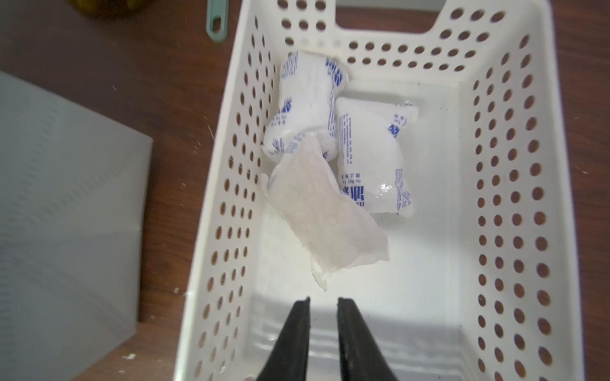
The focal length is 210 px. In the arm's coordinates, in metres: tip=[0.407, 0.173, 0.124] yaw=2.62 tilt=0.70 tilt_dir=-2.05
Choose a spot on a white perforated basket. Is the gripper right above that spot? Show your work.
White perforated basket: pixel (469, 306)
Going straight down, the gripper lands at: (318, 280)
Gap right in the image ≈ 0.130 m
Gap up in the image ≈ -0.018 m
Image right, in the arm's axes = (cos(yaw), sin(yaw)) = (cos(2.62), sin(2.62)) = (-0.867, 0.498)
Image up, in the arm's axes = (-sin(yaw), cos(yaw)) = (-0.498, -0.867)
Move = gap right * image right + gap up * image up = 0.130 * (-0.867, 0.498) + (-0.018) * (-0.498, -0.867) = (-0.104, 0.080) m
New position = tip + move = (0.407, 0.173) + (-0.104, 0.080) = (0.303, 0.253) m
Length of the move = sqrt((-0.104)^2 + 0.080^2) = 0.131 m
Lined up (within 0.02 m)? 0.131 >= 0.02, so no
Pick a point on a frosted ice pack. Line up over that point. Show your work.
Frosted ice pack: pixel (371, 179)
Going straight down, the gripper lands at: (318, 280)
Gap right in the image ≈ 0.046 m
Gap up in the image ≈ 0.081 m
Image right, in the arm's axes = (cos(yaw), sin(yaw)) = (cos(2.62), sin(2.62)) = (-0.867, 0.498)
Image up, in the arm's axes = (-sin(yaw), cos(yaw)) = (-0.498, -0.867)
Move = gap right * image right + gap up * image up = 0.046 * (-0.867, 0.498) + 0.081 * (-0.498, -0.867) = (-0.080, -0.047) m
New position = tip + move = (0.407, 0.173) + (-0.080, -0.047) = (0.327, 0.126) m
Length of the move = sqrt((-0.080)^2 + (-0.047)^2) = 0.093 m
Lined up before the move (within 0.02 m)? 0.093 >= 0.02, so no
